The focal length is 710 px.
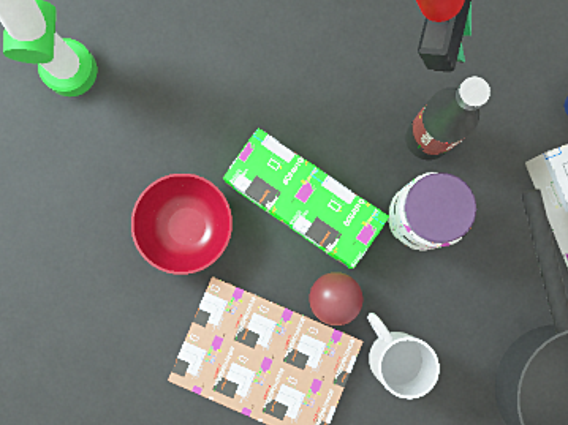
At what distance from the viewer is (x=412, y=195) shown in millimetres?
812

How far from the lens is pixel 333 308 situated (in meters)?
0.86

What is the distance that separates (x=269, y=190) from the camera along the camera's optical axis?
86.9cm

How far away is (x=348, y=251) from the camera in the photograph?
862 millimetres

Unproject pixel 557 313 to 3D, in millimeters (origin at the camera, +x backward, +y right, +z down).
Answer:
(-823, 315, 117)

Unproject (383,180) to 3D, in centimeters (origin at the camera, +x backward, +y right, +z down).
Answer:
(-93.5, 13.1, -4.1)

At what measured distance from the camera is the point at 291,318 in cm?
90.1

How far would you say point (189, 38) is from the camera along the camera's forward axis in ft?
3.13

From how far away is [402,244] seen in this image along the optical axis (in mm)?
927

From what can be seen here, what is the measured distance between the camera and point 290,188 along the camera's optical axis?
0.87 meters

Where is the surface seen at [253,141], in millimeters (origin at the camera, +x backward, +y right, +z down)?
(-875, -37, -88)

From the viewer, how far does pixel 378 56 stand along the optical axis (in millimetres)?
951
